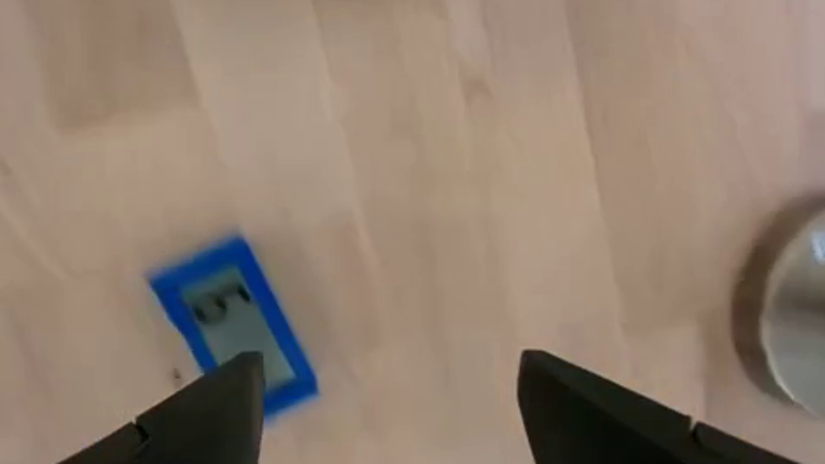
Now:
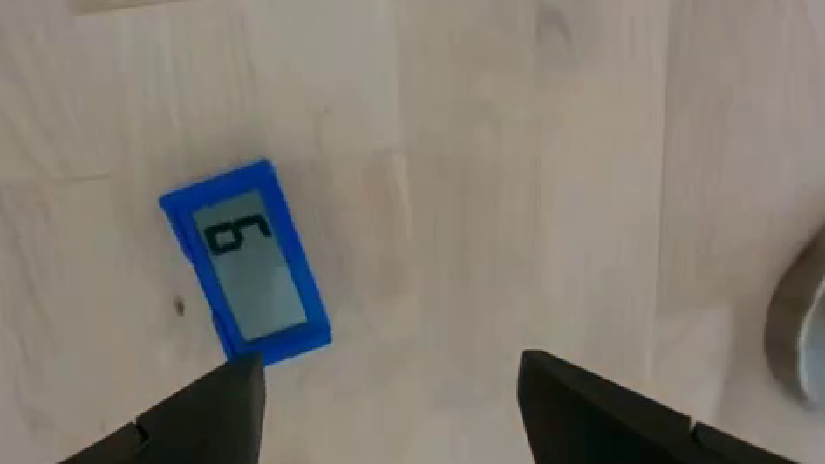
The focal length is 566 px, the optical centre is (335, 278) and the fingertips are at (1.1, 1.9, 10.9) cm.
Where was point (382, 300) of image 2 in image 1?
[363, 352]
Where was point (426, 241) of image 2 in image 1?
[394, 291]
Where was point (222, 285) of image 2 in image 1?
[212, 351]
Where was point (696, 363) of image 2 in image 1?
[675, 377]
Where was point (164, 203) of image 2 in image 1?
[154, 285]
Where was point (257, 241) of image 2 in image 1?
[239, 308]
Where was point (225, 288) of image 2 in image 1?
[215, 354]
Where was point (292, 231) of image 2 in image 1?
[270, 295]
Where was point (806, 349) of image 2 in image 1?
[772, 350]
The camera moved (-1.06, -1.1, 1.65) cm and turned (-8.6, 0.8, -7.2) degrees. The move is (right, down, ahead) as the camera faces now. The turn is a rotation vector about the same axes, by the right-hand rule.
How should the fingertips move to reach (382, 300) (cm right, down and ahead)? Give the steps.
Same point in image 1: (363, 352)
Lens distortion: small
Without the rotation = (363, 352) rotated by (8.6, -0.8, 7.2) degrees = (351, 269)
Parallax in x = 351 - 382 = -31 px
Pixels from centre = 351 - 335 = 16 px
Depth = (focal length * move right - pixels from centre * move ahead) / parallax = (566 * (-1.06) - 16 * 1.65) / (-31) = (-599.96 - 26.4) / (-31) = -626.36 / (-31) = 20.2 cm
Right of the camera = (x - centre x) * depth / focal length = (382 - 335) * 20.2 / 566 = 1.7 cm
Down from the camera = (y - centre y) * depth / focal length = (300 - 278) * 20.2 / 566 = 0.8 cm
From the fingertips = (right, down, depth) - fingertips = (1.7, 0.8, 20.2) - (1.1, 1.9, 10.9) = (0.6, -1.1, 9.3) cm
Is that point where the fingertips would close? no
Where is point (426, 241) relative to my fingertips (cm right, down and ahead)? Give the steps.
Same point in image 1: (394, 291)
Lens distortion: small
Without the rotation = (394, 291) rotated by (8.6, -0.8, 7.2) degrees = (390, 213)
Parallax in x = 390 - 426 = -36 px
Pixels from centre = 390 - 335 = 55 px
Depth = (focal length * move right - pixels from centre * move ahead) / parallax = (566 * (-1.06) - 55 * 1.65) / (-36) = (-599.96 - 90.75) / (-36) = -690.71 / (-36) = 19.2 cm
Right of the camera = (x - centre x) * depth / focal length = (426 - 335) * 19.2 / 566 = 3.1 cm
Down from the camera = (y - centre y) * depth / focal length = (241 - 278) * 19.2 / 566 = -1.3 cm
From the fingertips = (right, down, depth) - fingertips = (3.1, -1.3, 19.2) - (1.1, 1.9, 10.9) = (2.0, -3.2, 8.3) cm
Is that point where the fingertips would close? no
